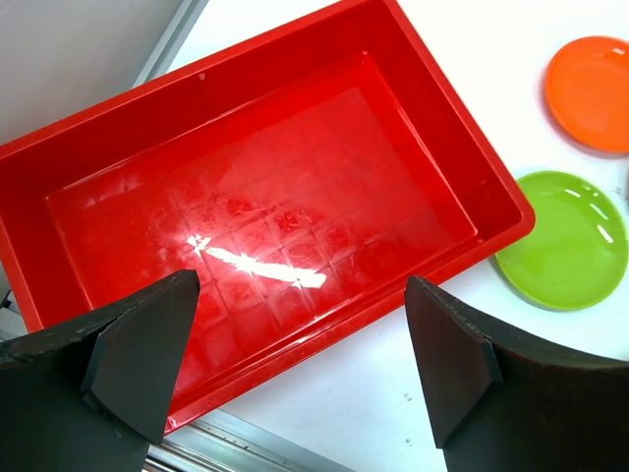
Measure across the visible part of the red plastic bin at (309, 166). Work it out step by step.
Physical size: about 42.7 cm
Edges: (26, 321), (453, 90)
Size in the image = sqrt((453 - 26)^2 + (321 - 90)^2) = 485 px
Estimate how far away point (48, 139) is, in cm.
33.8
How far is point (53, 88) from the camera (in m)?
0.387
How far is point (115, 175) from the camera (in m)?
0.410
